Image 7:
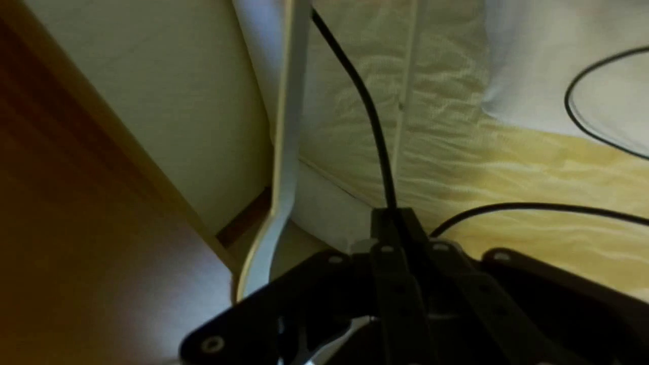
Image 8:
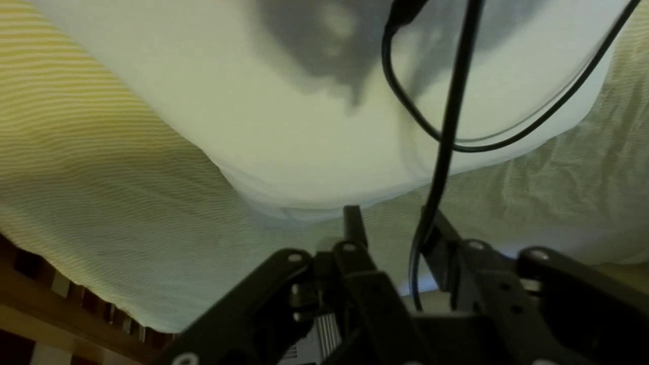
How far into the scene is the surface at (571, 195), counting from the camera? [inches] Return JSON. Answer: {"value_in": 32.1}
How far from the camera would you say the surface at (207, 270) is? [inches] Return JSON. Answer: {"value_in": 31.0}
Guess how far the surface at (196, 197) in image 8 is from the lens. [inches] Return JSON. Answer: {"value_in": 22.9}
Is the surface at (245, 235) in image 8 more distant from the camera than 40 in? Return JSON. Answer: {"value": false}
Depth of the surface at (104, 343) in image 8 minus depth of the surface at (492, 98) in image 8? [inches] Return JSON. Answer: {"value_in": 21.3}
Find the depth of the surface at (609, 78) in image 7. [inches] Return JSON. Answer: {"value_in": 16.0}
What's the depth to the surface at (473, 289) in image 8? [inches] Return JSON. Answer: {"value_in": 4.1}
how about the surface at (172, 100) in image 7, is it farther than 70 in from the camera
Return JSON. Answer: {"value": false}
